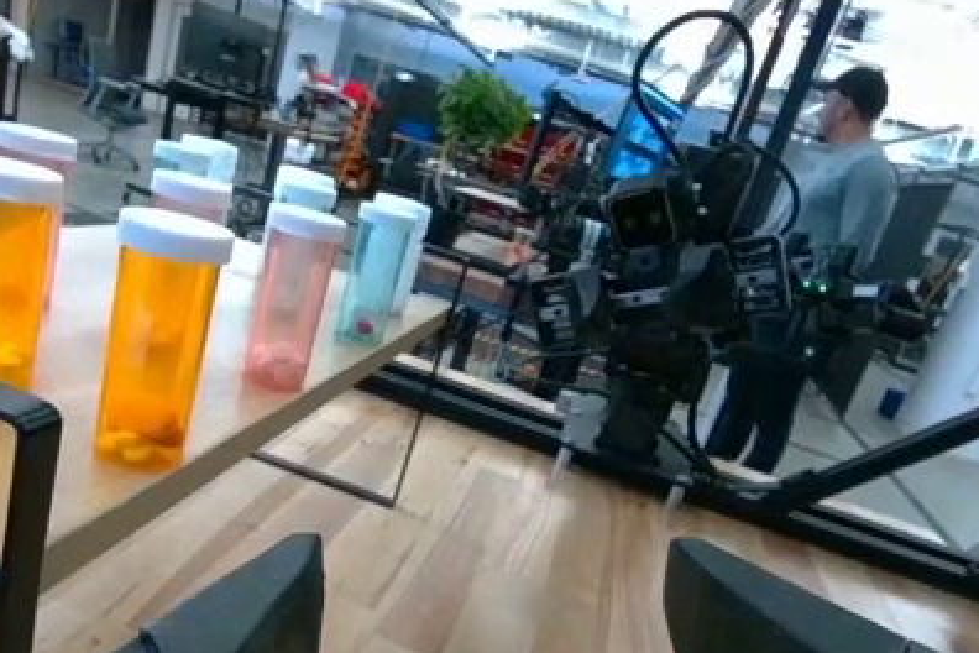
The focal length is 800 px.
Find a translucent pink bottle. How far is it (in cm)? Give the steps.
Pixel: (302, 236)
Opposite edges: (279, 390), (309, 209)
Size in the image = sqrt((309 - 279)^2 + (390 - 209)^2) = 183 px
Real size ≈ 6.3 cm
Distance = focal length * real size / size in the image = 800 * 6.3 / 183 = 27.5 cm
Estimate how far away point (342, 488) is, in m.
0.572
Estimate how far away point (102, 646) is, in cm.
35.3
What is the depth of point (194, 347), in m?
0.197
